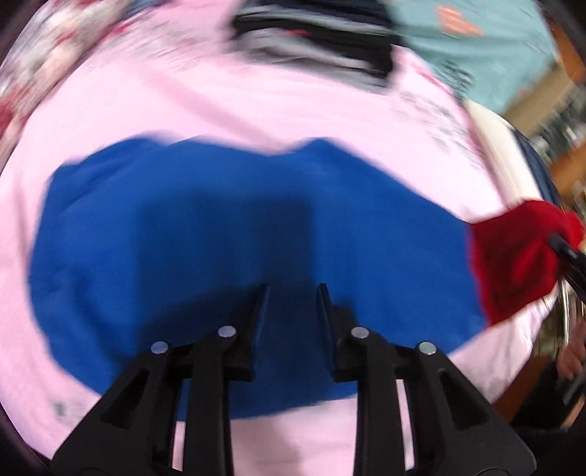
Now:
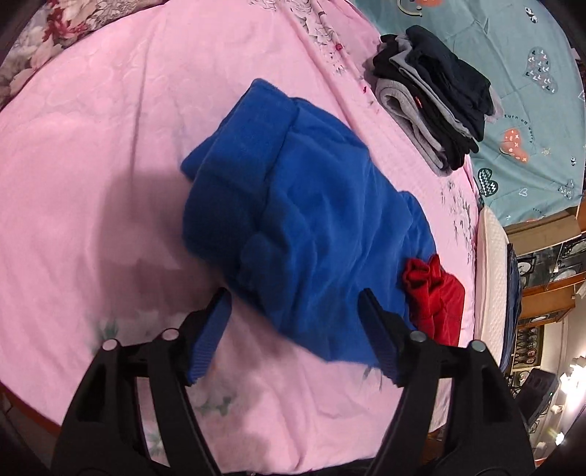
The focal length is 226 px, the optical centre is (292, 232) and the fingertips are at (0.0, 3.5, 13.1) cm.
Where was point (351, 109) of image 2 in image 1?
[207, 95]
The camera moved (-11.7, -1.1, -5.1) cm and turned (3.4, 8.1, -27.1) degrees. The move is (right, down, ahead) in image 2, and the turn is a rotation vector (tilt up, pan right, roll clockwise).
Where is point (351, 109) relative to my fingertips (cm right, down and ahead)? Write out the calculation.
Match in image 1: (207, 95)
Lens distortion: too large to triangulate
Depth by eye ≈ 25.1 cm
Right of the camera ≈ 7.5 cm
Down from the camera ≈ -15.7 cm
Offset = (right, down, depth) - fingertips = (7.5, -15.7, 25.1) - (0.0, 3.5, 13.1) = (7.5, -19.2, 12.0) cm
Between the fingers? no
